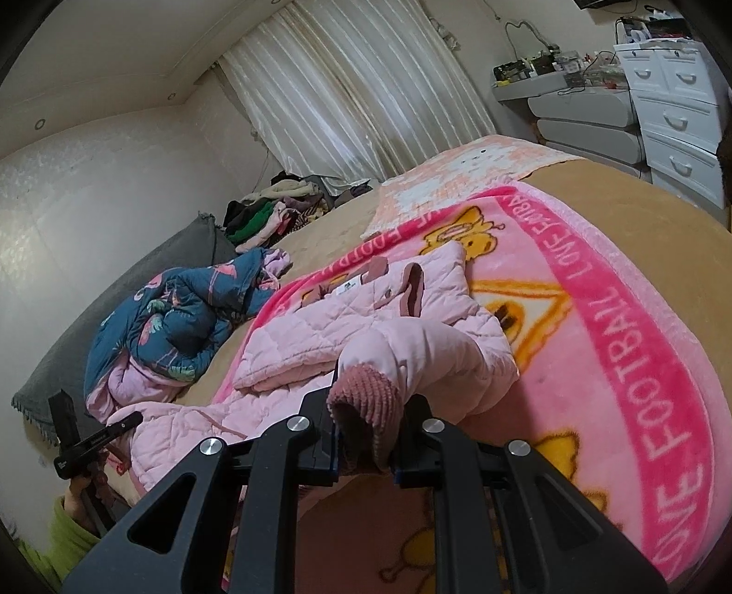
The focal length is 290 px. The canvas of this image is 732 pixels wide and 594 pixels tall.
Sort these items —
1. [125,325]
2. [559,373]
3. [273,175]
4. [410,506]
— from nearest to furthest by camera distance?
[410,506] < [559,373] < [125,325] < [273,175]

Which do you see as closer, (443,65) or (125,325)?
(125,325)

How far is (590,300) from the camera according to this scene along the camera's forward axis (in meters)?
0.285

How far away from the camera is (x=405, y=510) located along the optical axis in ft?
0.735

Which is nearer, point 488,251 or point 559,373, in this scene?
point 559,373

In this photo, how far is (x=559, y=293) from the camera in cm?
33.0

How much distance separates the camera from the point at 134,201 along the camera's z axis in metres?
1.673

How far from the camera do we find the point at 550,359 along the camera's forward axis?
0.887ft

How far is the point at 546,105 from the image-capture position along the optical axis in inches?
52.92

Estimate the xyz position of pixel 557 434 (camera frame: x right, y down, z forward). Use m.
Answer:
(0.184, 0.132, 0.204)

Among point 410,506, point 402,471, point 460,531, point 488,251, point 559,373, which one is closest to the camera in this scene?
point 460,531

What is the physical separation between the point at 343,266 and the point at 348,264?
0.015 metres

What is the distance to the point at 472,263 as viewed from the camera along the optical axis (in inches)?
20.08

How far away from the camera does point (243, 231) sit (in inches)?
87.74

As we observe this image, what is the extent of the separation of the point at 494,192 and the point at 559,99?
4.617ft

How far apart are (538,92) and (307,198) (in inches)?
85.66

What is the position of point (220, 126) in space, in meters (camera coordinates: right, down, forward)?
(-1.686, -1.980, 2.548)

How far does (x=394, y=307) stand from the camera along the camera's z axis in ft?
1.363

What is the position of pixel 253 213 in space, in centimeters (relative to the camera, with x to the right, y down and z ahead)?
(-94.9, -70.6, 220.9)

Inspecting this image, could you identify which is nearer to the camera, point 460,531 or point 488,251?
point 460,531

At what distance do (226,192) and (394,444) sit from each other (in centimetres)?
331.9

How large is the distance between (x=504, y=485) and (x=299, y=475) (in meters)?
0.058

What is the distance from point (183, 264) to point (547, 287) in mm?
2154
